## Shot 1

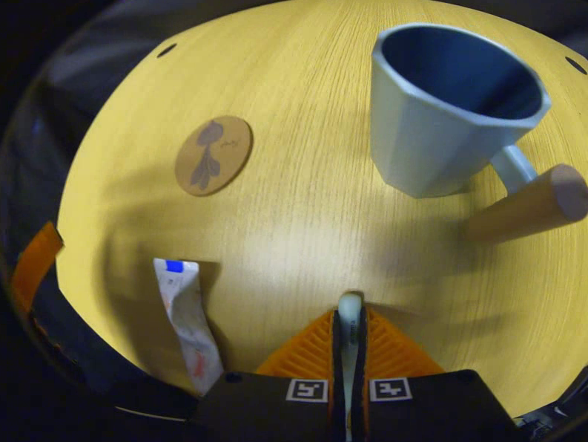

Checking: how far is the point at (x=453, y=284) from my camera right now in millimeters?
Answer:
132
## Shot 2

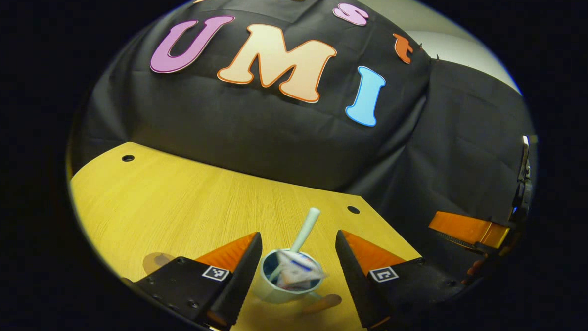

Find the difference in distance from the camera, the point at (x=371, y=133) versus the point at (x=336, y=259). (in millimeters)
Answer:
281
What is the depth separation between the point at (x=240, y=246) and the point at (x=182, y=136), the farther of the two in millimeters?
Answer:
329
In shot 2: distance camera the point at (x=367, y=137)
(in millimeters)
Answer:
557
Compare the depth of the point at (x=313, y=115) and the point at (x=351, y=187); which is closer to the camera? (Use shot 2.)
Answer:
point at (x=313, y=115)
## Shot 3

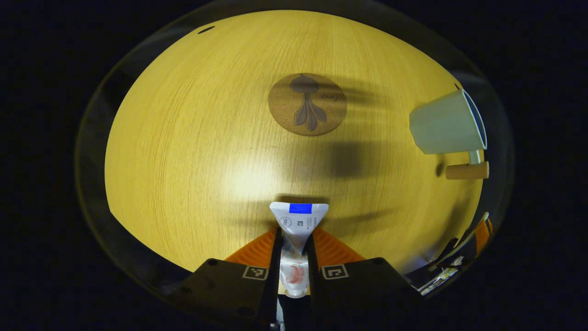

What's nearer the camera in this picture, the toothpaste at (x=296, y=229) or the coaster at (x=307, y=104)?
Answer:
toothpaste
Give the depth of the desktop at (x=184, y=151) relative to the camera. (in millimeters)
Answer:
142
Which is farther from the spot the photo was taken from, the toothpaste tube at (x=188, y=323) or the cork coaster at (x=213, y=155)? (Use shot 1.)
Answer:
cork coaster
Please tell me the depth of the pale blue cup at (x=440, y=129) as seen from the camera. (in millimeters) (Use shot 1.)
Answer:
68
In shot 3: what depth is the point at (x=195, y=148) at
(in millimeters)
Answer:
144
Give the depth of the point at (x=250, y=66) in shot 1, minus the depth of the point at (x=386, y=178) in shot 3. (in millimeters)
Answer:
66
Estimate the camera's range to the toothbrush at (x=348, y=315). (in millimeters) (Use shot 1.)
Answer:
133
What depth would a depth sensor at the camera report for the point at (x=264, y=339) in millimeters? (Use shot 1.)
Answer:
166
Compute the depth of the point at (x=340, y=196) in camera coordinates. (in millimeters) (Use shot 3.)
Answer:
153
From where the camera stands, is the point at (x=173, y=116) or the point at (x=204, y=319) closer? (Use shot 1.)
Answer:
point at (x=204, y=319)
